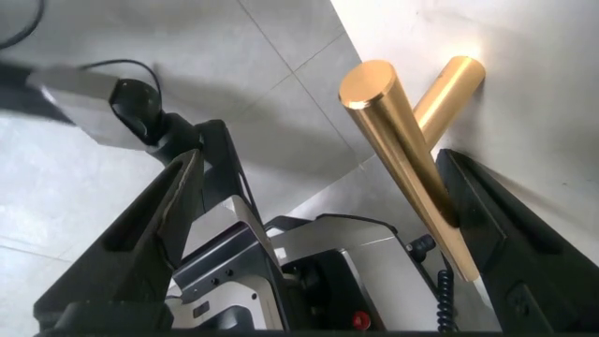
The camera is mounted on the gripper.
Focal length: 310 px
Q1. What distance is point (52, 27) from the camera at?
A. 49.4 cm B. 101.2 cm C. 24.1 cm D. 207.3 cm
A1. A.

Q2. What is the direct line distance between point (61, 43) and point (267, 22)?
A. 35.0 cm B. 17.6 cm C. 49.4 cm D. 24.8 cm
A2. A.

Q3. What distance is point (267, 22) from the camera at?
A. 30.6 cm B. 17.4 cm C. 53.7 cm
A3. C.

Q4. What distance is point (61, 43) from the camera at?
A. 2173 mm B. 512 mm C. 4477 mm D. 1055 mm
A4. B.

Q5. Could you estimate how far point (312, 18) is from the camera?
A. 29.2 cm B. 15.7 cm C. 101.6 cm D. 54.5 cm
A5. D.

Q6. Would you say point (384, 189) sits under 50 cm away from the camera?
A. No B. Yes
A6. A.

